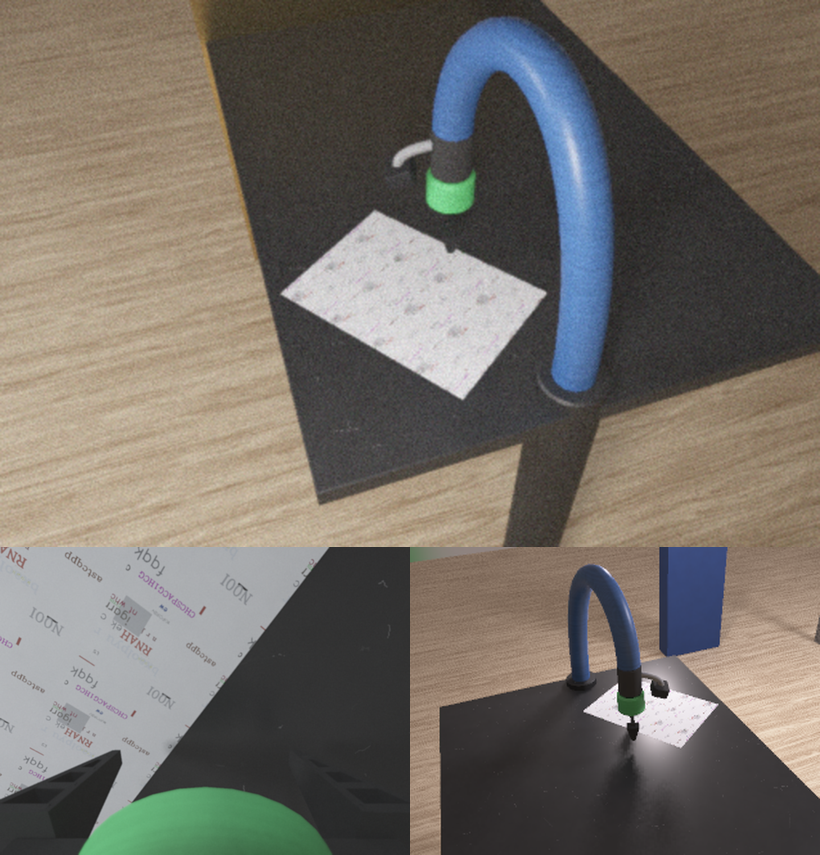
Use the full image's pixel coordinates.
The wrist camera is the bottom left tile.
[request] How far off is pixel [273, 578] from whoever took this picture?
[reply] 10.1 centimetres
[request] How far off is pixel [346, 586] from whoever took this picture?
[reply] 10.3 centimetres
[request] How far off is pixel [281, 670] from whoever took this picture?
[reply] 11.5 centimetres
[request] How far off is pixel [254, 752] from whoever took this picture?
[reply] 13.1 centimetres
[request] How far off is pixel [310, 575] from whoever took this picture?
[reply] 10.1 centimetres
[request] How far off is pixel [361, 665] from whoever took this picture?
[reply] 11.5 centimetres
